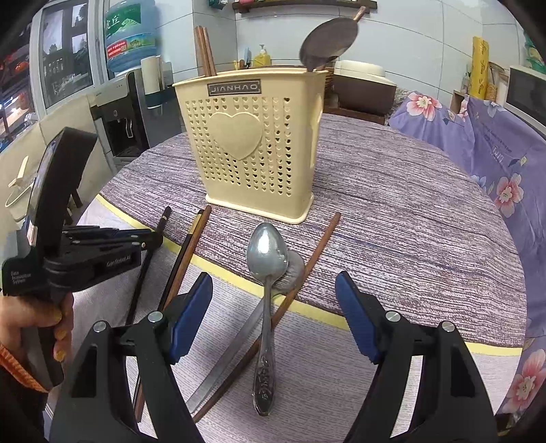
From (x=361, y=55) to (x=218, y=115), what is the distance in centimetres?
111.1

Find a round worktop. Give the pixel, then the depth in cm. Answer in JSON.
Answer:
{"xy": [392, 218], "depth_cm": 22.9}

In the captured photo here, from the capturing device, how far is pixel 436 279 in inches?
6.34

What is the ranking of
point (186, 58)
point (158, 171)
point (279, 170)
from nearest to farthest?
point (279, 170)
point (158, 171)
point (186, 58)

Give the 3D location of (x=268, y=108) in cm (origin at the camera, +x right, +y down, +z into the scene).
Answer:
(-0.4, -8.8, 15.0)

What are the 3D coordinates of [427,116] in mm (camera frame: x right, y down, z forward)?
(526, -358, 512)

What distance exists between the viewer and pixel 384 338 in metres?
0.064

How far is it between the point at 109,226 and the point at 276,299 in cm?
26.2

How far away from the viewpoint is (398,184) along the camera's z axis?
279mm

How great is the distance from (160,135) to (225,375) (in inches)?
40.59

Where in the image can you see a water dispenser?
[119,116]

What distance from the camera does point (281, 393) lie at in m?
0.109

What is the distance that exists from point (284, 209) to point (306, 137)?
85mm

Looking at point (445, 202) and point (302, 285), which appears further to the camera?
point (445, 202)

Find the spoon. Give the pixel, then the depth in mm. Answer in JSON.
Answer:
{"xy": [268, 259], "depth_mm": 170}

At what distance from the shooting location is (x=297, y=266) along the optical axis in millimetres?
176

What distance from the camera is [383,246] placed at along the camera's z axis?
7.87 inches

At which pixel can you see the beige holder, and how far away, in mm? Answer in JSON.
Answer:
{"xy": [253, 143], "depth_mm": 179}

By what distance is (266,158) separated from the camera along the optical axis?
0.617 ft

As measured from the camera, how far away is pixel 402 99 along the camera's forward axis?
594 mm
